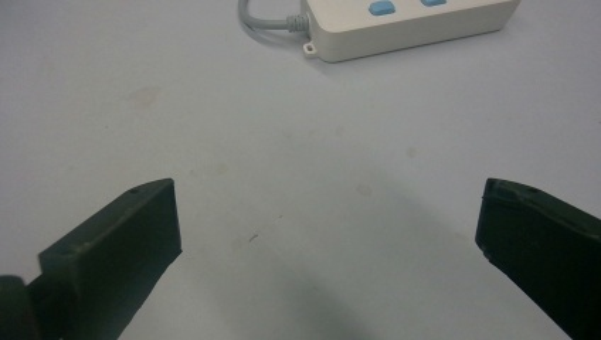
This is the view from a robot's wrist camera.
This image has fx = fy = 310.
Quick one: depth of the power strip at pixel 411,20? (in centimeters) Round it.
approx. 22 centimeters
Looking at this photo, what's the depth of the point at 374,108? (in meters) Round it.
approx. 0.22 meters
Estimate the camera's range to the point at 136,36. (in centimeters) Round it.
approx. 26 centimeters
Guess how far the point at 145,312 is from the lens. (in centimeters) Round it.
approx. 15 centimeters
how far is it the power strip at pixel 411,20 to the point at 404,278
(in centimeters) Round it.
approx. 18 centimeters
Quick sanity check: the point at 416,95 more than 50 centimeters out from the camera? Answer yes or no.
no
